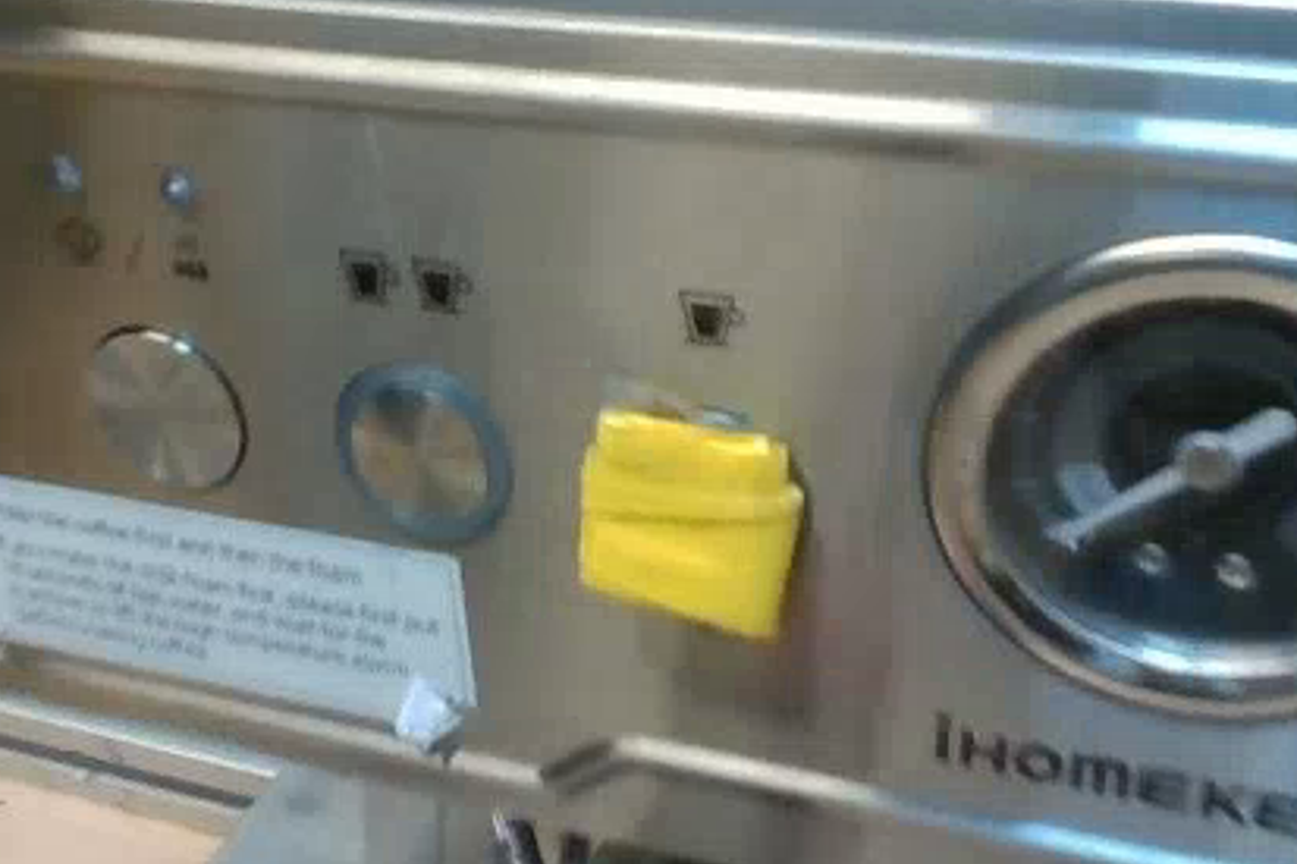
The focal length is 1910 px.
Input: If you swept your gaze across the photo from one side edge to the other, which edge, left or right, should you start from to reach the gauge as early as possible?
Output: right
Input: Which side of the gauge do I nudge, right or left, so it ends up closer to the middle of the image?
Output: right
